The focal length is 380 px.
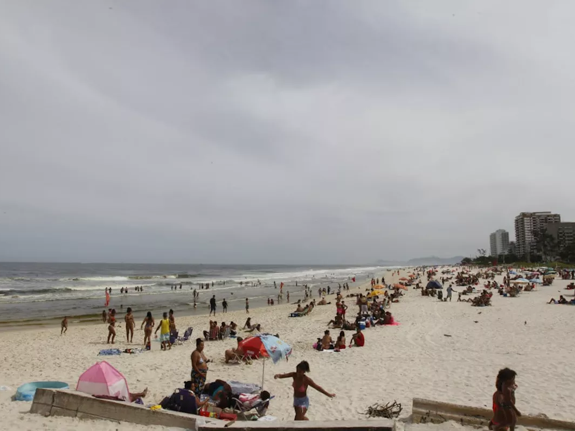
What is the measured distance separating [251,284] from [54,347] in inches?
1867

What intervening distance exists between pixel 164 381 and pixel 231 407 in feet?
12.0

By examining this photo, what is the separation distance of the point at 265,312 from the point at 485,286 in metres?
22.5

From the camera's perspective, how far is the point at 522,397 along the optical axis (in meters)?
8.34

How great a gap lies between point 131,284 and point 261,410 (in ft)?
197

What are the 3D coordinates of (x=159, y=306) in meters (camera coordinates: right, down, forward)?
(-11.74, 8.31, 33.88)

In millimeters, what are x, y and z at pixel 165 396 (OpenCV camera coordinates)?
(-2904, 4286, 8792)

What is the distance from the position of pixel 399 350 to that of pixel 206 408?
839 cm

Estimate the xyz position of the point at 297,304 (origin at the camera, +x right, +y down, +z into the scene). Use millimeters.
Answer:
(850, 8249, 35121)

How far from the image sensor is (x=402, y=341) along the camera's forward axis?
579 inches

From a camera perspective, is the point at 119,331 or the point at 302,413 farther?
the point at 119,331

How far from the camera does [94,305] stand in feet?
112

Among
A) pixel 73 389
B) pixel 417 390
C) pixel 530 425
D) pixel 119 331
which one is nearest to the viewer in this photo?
pixel 530 425

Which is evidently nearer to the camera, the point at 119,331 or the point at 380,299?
the point at 119,331

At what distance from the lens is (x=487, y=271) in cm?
6512

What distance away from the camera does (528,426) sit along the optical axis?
20.0 feet

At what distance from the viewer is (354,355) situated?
1270 centimetres

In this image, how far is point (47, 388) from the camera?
24.1 ft

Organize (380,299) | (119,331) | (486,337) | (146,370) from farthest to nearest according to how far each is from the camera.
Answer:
(380,299)
(119,331)
(486,337)
(146,370)

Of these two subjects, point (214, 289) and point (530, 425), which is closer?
point (530, 425)

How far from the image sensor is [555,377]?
32.3 feet

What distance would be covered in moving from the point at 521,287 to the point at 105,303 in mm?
38760

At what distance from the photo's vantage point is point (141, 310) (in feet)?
101
